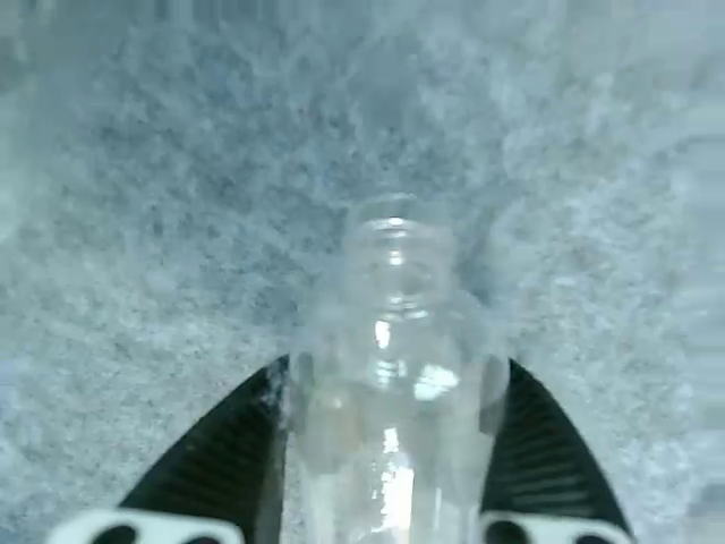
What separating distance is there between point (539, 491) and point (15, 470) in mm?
160

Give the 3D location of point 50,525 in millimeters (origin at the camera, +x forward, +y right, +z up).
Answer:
(168, -108, -84)

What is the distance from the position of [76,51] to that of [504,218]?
9.5 cm

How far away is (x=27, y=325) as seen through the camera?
134 mm

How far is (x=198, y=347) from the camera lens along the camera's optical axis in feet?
0.437

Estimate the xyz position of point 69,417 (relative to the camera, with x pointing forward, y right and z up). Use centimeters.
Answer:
(14.7, -8.8, -4.2)

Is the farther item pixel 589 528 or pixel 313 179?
pixel 313 179

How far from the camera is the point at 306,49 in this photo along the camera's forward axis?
0.326 ft

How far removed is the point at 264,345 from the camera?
0.132 metres

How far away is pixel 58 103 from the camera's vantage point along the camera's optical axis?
4.22 inches

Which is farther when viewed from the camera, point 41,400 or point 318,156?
point 41,400

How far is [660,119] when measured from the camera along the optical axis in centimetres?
10.1

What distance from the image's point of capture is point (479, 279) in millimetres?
120

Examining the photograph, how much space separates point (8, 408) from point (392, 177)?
0.427 feet

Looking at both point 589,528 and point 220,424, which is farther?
point 220,424

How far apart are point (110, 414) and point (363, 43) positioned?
121 millimetres

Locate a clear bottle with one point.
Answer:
(391, 285)

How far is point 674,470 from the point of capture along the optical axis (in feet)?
0.468
